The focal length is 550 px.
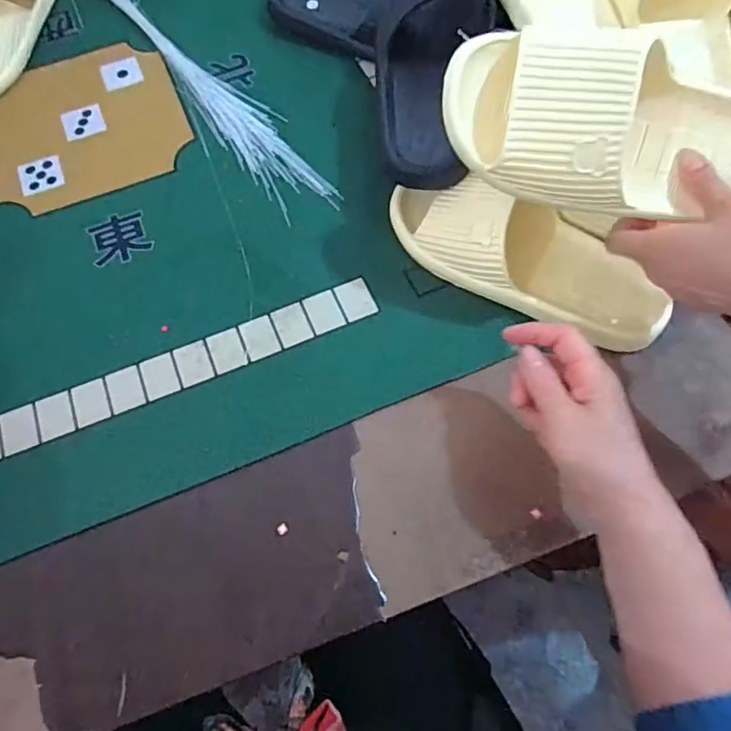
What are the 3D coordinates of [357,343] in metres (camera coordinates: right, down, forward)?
(-0.009, -0.019, 0.473)

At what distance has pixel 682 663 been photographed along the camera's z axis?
1.025ft

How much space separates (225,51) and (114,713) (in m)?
0.673

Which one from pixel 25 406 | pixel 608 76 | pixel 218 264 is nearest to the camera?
pixel 608 76

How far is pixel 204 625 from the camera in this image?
39.1 cm

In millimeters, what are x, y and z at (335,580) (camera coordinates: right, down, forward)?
(-24, 157, 400)

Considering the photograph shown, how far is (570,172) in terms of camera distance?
1.174 ft

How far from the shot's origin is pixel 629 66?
0.326 meters

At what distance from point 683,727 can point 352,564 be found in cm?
21.1

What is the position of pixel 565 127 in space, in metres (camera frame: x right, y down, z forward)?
(0.123, -0.149, 0.347)

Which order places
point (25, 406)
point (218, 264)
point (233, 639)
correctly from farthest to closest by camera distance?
1. point (218, 264)
2. point (25, 406)
3. point (233, 639)

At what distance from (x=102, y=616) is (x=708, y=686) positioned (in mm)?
385

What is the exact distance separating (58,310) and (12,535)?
0.676 ft

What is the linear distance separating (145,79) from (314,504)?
53.6 centimetres

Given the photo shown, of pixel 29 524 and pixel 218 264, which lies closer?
pixel 29 524

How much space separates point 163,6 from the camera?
663 millimetres

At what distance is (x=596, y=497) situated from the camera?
1.118 ft

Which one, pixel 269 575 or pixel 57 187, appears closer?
pixel 269 575

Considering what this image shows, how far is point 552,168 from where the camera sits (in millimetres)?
360

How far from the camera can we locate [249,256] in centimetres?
51.6

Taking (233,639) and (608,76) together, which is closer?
(608,76)

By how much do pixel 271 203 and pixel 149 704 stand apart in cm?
43.3

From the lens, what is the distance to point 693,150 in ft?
1.235
